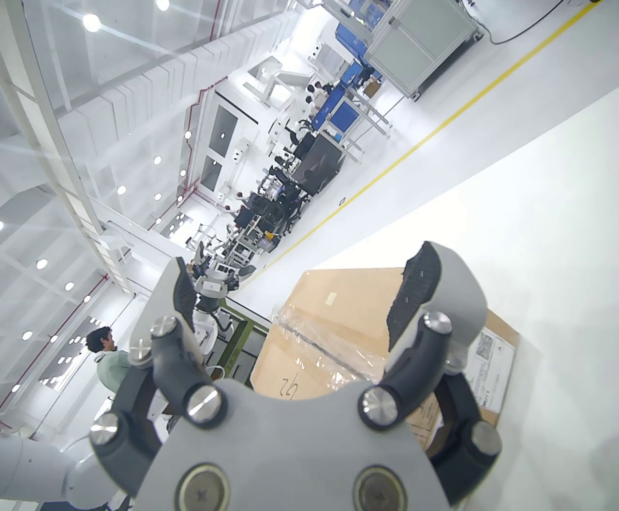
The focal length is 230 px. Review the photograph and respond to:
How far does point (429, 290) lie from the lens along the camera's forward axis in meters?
0.076

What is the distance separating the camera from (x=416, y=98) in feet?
9.594

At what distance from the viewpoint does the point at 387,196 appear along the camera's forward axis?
2.133m

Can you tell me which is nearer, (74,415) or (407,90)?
(407,90)

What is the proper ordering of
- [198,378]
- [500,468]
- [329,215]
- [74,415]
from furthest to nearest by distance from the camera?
[74,415]
[329,215]
[500,468]
[198,378]

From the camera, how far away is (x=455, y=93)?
206.1cm

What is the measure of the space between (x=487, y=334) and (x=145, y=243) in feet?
19.262

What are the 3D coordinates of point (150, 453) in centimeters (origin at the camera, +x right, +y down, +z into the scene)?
(-3.7, 5.3, 5.4)

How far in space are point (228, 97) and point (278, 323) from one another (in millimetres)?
6217

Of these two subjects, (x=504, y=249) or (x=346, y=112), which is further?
(x=346, y=112)

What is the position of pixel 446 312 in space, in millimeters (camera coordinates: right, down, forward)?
(48, 22, 71)

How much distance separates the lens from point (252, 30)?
4.685 meters

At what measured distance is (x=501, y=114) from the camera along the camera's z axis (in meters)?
1.369

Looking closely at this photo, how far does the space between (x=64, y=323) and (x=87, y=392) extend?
172.6 cm

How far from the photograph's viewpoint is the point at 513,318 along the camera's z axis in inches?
10.09

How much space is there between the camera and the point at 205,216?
5854 mm

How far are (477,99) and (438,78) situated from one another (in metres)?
1.326

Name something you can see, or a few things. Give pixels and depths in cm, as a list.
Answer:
- white label [489,358]: 21.5 cm
